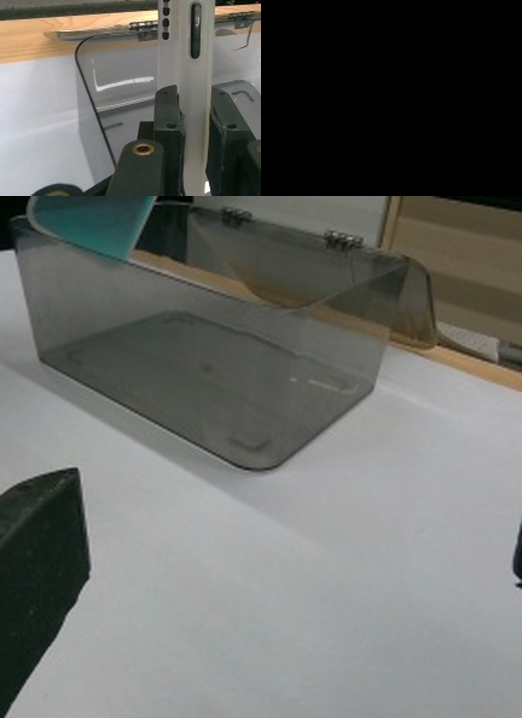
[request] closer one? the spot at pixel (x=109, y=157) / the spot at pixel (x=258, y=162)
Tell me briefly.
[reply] It's the spot at pixel (x=258, y=162).
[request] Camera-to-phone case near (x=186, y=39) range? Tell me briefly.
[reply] Depth: 8 centimeters.
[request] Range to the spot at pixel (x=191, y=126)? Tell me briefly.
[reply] It's 9 centimeters away.
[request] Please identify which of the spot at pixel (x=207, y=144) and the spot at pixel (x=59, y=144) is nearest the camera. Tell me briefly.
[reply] Should be the spot at pixel (x=207, y=144).
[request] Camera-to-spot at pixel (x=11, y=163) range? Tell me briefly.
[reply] It's roughly 23 centimeters from the lens.
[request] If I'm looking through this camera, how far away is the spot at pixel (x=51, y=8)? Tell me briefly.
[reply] It's roughly 130 centimeters from the lens.
